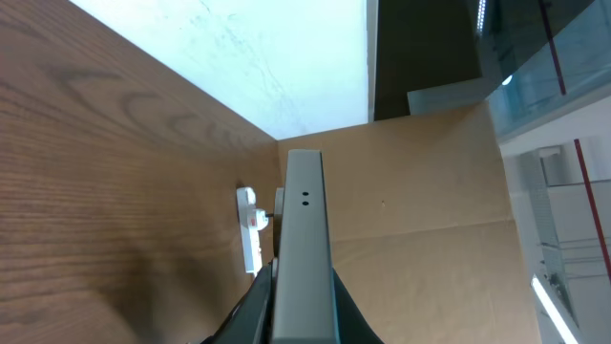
- The spot at (88, 30) vs the socket seen at (250, 238), which is nearer the lens?
= spot at (88, 30)
- Seen from the camera, which is farther off, the spot at (584, 114) or the cardboard wall seen at (431, 210)?
= spot at (584, 114)
- Work out how far the spot at (516, 232) is from the camera's viewpoint. Measure in mm. Leave out the unit.
= 992
- Camera distance of the spot at (130, 114)? Measure in mm. Leave out the unit.
= 442
- The socket seen at (250, 238) and the cardboard wall seen at (431, 210): distance? Measure in mm. Leave out the unit.
= 642
- Between the spot at (247, 176) and the spot at (406, 235), which is further from where the shot was taken?
= spot at (406, 235)
